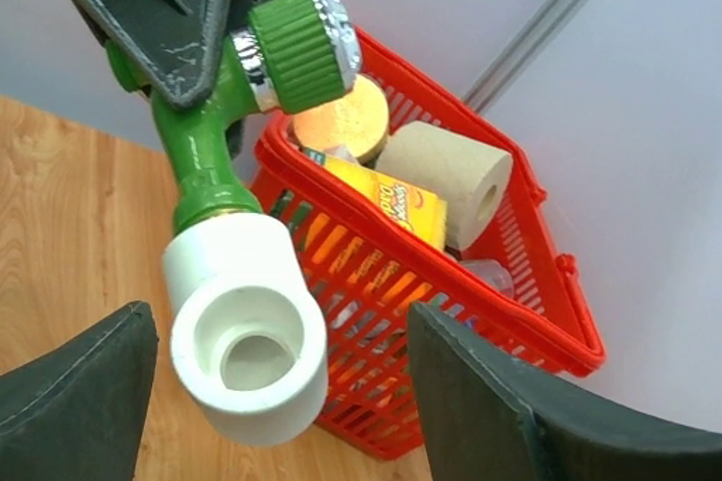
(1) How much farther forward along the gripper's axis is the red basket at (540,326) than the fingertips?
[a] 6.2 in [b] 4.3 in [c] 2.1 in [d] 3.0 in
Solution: [a] 6.2 in
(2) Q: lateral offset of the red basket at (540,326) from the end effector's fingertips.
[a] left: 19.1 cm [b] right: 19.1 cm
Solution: [b] right: 19.1 cm
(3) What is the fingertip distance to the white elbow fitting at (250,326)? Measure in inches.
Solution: 0.4 in.
